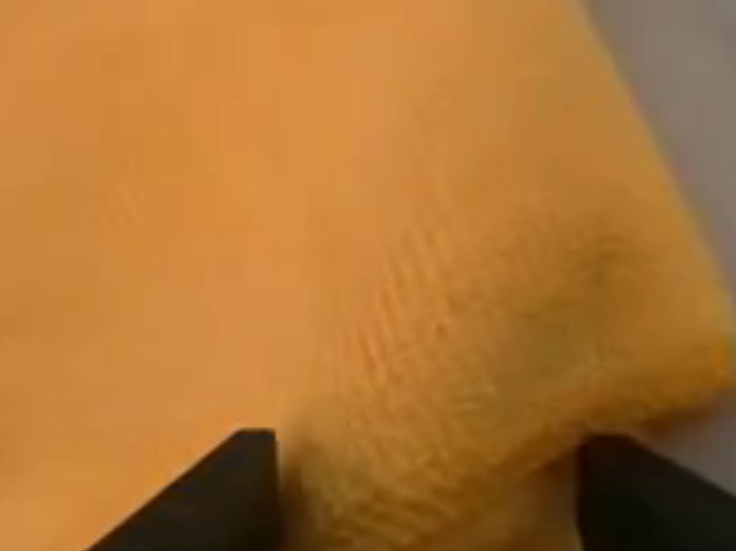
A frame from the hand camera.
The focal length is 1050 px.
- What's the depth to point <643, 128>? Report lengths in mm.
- Roughly 125 mm.
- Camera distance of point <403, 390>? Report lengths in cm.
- The depth is 10.6 cm.
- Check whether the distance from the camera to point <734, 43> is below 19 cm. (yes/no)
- Yes
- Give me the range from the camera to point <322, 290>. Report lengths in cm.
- Depth: 11.9 cm.
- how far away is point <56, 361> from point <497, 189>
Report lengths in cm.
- 6.5 cm
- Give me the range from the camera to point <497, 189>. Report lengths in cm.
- About 11.0 cm from the camera.
